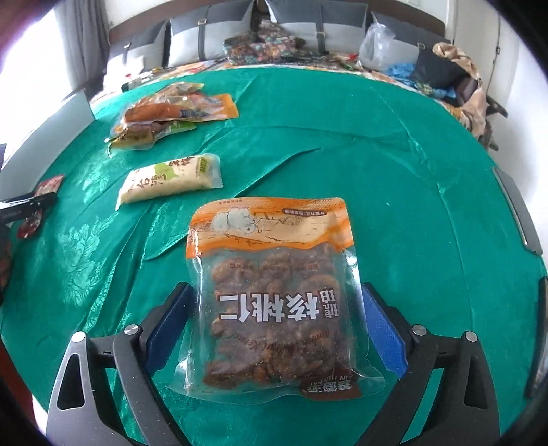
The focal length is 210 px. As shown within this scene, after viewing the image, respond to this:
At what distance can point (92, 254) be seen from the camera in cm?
13.2

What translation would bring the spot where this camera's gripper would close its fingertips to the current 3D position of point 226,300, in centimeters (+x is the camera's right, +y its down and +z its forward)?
(-2.3, -0.2, -3.5)

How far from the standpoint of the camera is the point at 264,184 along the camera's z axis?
0.168m

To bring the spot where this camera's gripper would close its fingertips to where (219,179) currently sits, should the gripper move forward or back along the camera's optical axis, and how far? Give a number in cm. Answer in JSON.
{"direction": "forward", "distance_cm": 3.8}

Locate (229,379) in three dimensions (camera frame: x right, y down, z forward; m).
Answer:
(-0.018, 0.066, 0.073)

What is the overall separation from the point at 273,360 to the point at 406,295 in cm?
9.4

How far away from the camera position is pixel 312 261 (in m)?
0.107

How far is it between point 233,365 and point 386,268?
0.108m

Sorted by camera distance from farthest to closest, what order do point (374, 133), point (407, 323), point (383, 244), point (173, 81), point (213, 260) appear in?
1. point (173, 81)
2. point (374, 133)
3. point (383, 244)
4. point (213, 260)
5. point (407, 323)

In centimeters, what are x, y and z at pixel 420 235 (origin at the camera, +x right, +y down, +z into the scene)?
(11.7, 0.7, 13.7)

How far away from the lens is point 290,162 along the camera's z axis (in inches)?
7.23

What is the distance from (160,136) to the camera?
215mm

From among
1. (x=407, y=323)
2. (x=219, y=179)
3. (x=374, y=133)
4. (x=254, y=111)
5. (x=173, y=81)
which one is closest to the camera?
(x=407, y=323)

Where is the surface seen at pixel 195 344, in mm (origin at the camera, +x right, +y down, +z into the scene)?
(-36, 56, 86)

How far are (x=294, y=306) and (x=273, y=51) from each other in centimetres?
102.9

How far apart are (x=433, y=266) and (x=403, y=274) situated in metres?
0.031

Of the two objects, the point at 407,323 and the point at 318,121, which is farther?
the point at 318,121

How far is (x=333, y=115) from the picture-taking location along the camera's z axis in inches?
9.72

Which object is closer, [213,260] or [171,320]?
[171,320]

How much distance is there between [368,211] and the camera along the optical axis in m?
0.151

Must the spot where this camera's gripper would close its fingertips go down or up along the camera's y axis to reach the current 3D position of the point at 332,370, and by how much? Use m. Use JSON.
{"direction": "down", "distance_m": 0.027}

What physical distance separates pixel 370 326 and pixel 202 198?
14.5 cm

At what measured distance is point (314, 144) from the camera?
7.92 inches

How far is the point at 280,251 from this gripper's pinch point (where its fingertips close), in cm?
3.1

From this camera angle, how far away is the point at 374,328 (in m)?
0.082

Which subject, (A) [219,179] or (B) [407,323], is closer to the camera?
(B) [407,323]
